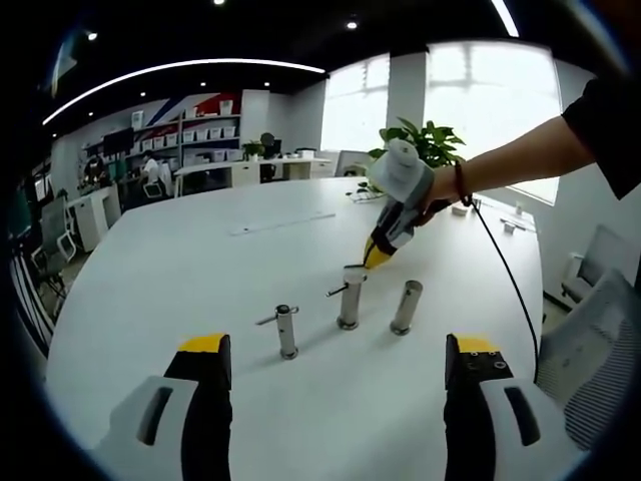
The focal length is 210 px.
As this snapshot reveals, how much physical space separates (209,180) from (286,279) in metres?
4.150

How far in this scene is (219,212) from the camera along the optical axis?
0.580m

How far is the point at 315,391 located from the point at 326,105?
488.3 centimetres

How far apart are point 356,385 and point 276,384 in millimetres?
72

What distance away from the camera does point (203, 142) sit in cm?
387.2

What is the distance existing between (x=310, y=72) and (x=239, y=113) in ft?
6.549

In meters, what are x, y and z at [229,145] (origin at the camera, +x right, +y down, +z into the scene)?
(-2.524, -2.391, 4.303)

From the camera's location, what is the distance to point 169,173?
288.0 centimetres

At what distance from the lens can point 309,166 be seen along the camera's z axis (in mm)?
3326

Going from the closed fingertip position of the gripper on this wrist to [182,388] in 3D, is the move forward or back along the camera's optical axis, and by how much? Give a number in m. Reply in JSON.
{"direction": "back", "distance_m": 0.066}

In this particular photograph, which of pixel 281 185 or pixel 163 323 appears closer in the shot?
pixel 163 323

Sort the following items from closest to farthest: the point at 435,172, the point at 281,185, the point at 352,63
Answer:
the point at 435,172 < the point at 281,185 < the point at 352,63

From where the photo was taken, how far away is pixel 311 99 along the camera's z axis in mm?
4189

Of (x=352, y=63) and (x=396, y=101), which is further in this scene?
(x=352, y=63)

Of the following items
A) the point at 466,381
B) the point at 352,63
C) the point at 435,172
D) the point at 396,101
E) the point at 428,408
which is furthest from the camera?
the point at 352,63

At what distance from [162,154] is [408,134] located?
5207mm

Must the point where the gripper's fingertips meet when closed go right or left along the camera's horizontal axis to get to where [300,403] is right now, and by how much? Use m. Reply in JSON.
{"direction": "left", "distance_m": 0.032}

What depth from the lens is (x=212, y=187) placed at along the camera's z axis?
3.396 m

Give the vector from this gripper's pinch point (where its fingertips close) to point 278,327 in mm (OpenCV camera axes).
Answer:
(-51, 12, 52)

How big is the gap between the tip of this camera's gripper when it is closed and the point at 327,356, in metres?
0.095

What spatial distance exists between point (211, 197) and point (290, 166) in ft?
10.271

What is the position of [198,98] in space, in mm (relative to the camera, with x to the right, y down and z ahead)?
(-3315, -3572, 3475)

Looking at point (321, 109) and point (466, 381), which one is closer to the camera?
point (466, 381)

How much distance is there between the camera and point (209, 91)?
3559 mm

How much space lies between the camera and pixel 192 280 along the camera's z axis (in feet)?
0.912

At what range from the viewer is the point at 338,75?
3.415m

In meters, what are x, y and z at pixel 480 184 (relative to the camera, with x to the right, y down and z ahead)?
(0.194, -0.079, 0.224)
